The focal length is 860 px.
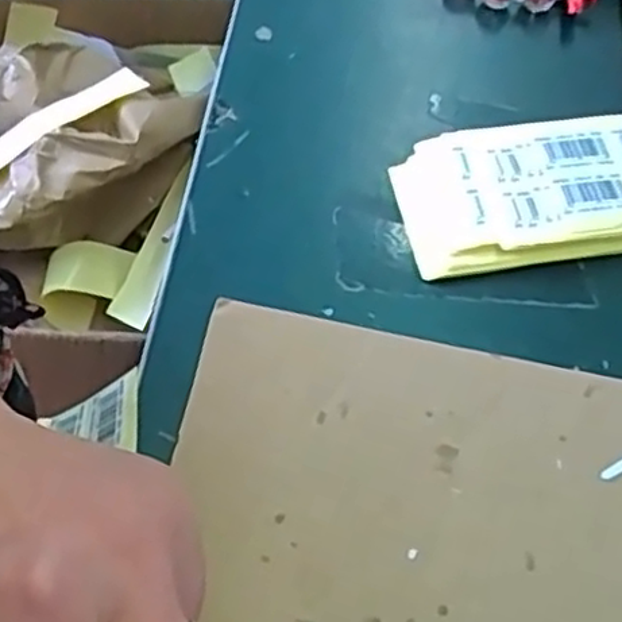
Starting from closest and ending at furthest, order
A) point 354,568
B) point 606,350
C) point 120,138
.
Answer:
point 354,568, point 606,350, point 120,138

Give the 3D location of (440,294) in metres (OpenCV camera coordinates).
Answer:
(0.049, -0.007, 0.340)

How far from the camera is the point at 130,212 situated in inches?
34.55

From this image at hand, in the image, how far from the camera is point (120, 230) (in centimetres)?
88.2

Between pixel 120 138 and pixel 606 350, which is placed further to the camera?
pixel 120 138

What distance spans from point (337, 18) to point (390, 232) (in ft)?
0.403

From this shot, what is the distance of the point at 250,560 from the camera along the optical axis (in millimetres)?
283

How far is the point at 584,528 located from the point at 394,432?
68mm

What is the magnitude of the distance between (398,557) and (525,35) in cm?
25.9

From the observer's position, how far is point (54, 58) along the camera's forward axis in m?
0.918

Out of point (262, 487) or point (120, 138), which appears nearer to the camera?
point (262, 487)

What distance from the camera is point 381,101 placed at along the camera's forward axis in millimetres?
383

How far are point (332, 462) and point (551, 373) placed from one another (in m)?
0.088

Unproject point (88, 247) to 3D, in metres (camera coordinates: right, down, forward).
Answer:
(-0.227, -0.065, 0.856)

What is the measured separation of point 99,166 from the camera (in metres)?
0.783

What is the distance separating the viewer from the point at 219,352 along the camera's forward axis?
314mm

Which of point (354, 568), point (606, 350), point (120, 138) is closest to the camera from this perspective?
point (354, 568)

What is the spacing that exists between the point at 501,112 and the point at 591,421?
0.467ft

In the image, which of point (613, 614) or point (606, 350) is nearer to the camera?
point (613, 614)

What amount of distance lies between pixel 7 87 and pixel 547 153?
67.0 centimetres

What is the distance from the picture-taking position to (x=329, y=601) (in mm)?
281

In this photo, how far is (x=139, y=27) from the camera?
105.8cm

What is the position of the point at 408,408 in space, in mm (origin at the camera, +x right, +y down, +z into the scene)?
(33, 34, 314)
